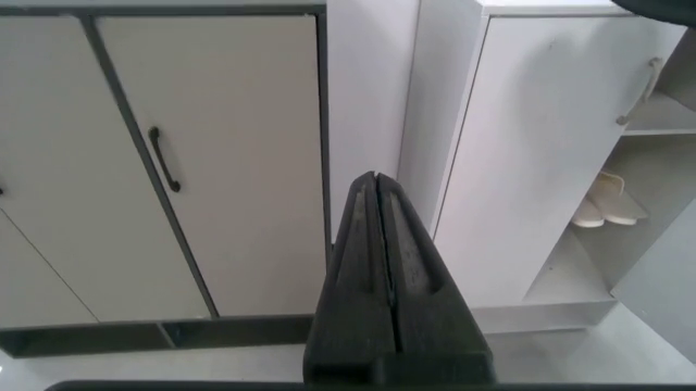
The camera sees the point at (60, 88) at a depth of 0.425 m.
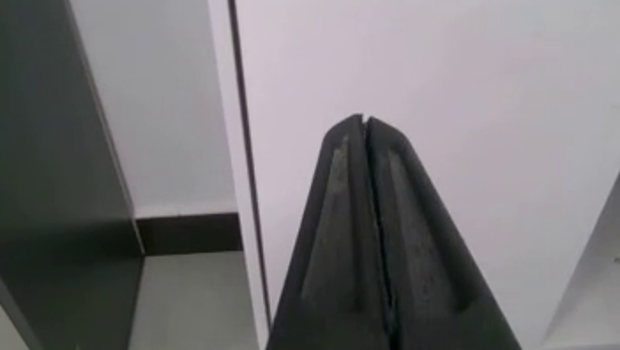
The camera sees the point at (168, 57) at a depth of 0.587 m.
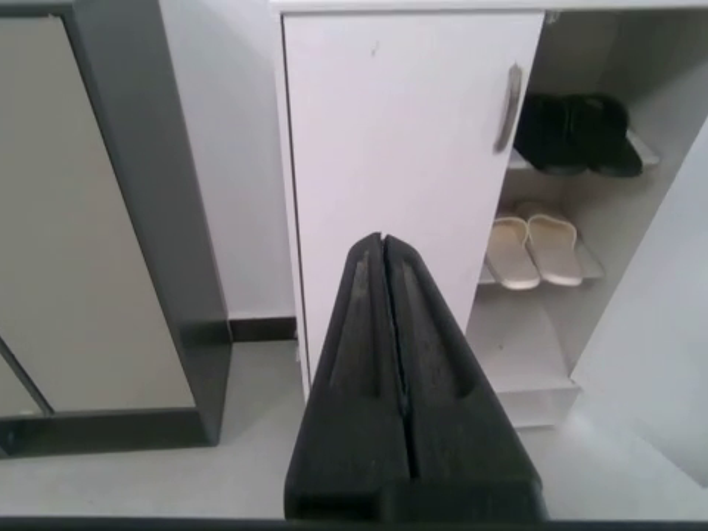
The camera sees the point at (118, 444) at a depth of 0.870 m.
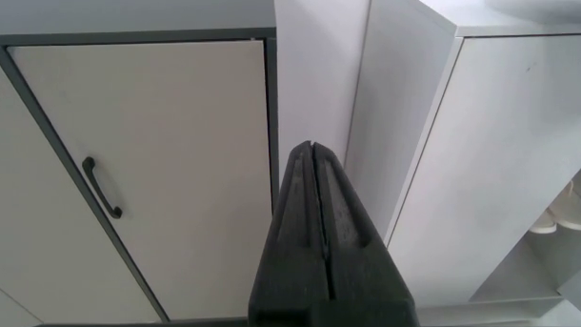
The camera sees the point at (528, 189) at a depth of 0.450 m.
